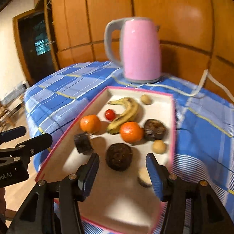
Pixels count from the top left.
**Question:** Between the pink-rimmed white tray at <56, 153> and the banana at <126, 111>, how far is it? A rough figure will do. Write numbers in words.
**Answer:** Sixteen centimetres.

**Question:** What is the depth value of the banana at <126, 111>? A rough figure will do. Write numbers in words.
**Answer:** Twenty-two centimetres.

**Question:** Order the pink kettle at <139, 49> and the surface at <90, 145> by distance to the camera: which is closest?
**Answer:** The surface at <90, 145>.

**Question:** What's the additional depth of the surface at <173, 96> compared with the pink-rimmed white tray at <56, 153>? A rough figure will do. Write numbers in words.
**Answer:** Twelve centimetres.

